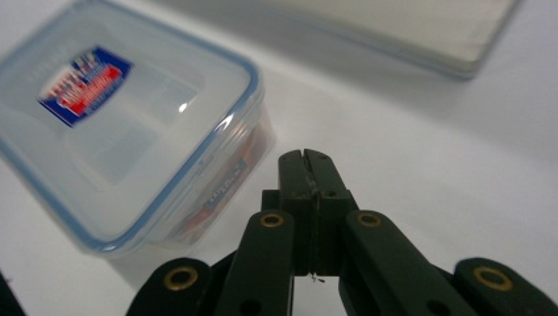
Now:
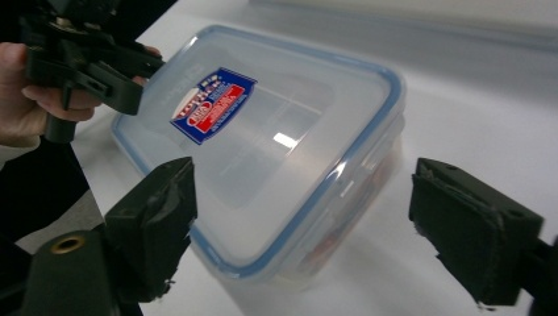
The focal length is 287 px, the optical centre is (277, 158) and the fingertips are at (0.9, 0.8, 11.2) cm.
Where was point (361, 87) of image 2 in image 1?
[227, 77]
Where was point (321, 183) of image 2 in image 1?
[185, 164]
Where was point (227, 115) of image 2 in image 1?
[102, 98]
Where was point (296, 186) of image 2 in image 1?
[163, 166]
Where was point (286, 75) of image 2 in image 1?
[162, 61]
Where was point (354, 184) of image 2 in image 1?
[215, 164]
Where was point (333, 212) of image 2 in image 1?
[196, 188]
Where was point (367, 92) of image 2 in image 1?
[232, 82]
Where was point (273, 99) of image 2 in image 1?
[148, 83]
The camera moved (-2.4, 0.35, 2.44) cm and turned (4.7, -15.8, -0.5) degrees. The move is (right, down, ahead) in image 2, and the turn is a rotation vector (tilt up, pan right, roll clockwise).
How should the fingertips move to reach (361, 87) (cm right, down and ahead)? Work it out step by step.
Same point in image 1: (227, 77)
Lens distortion: small
Corrected for the turn = (227, 77) rotated by (-4.7, 15.8, 0.5) degrees = (308, 103)
Shift in x = 308 - 361 = -53 px
Pixels from centre = 308 - 277 = 31 px
Depth = (focal length * move right - pixels from centre * move ahead) / shift = (287 * (-2.4) - 31 * 2.44) / (-53) = (-688.8 - 75.64) / (-53) = -764.44 / (-53) = 14.4 cm
Right of the camera = (x - centre x) * depth / focal length = (361 - 277) * 14.4 / 287 = 4.2 cm
Down from the camera = (y - centre y) * depth / focal length = (87 - 158) * 14.4 / 287 = -3.6 cm
From the fingertips = (right, down, depth) - fingertips = (4.2, -3.6, 14.4) - (0.9, 0.8, 11.2) = (3.3, -4.4, 3.2) cm
If I closed now, would that point be between the fingertips? no
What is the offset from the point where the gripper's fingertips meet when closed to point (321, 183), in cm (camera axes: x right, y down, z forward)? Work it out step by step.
Same point in image 1: (185, 164)
Lens distortion: small
Corrected for the turn = (185, 164) rotated by (-4.7, 15.8, 0.5) degrees = (267, 187)
Shift in x = 267 - 321 = -54 px
Pixels from centre = 267 - 277 = -10 px
Depth = (focal length * move right - pixels from centre * move ahead) / shift = (287 * (-2.4) - (-10) * 2.44) / (-54) = (-688.8 - (-24.4)) / (-54) = -664.4 / (-54) = 12.3 cm
Right of the camera = (x - centre x) * depth / focal length = (321 - 277) * 12.3 / 287 = 1.9 cm
Down from the camera = (y - centre y) * depth / focal length = (183 - 158) * 12.3 / 287 = 1.1 cm
From the fingertips = (right, down, depth) - fingertips = (1.9, 1.1, 12.3) - (0.9, 0.8, 11.2) = (1.0, 0.3, 1.1) cm
If I closed now, would that point be between the fingertips? maybe
